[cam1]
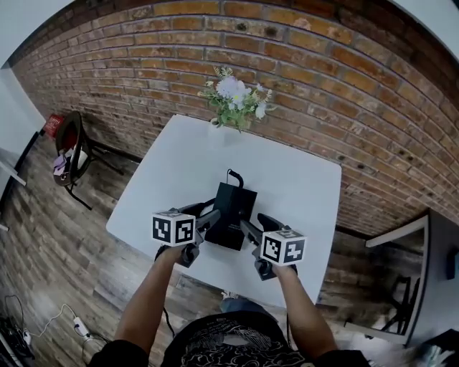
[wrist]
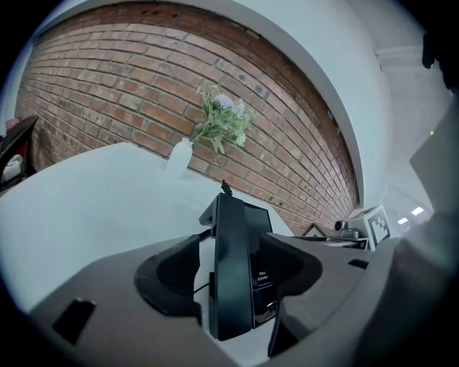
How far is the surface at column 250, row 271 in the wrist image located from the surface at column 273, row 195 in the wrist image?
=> 0.557 meters
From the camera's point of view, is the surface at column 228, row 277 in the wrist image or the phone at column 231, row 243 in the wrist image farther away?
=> the phone at column 231, row 243 in the wrist image
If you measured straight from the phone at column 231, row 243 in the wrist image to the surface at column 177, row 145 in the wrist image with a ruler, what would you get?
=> 0.296 meters
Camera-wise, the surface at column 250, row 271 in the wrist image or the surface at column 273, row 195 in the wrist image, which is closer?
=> the surface at column 250, row 271 in the wrist image
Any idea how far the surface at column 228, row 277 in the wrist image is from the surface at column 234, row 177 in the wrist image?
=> 0.434 meters
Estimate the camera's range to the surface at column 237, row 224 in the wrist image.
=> 0.150 meters
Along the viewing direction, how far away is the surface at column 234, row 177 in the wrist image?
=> 0.512 meters
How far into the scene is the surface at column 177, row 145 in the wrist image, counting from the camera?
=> 0.294 meters
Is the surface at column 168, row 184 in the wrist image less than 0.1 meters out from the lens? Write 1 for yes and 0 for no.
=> 0
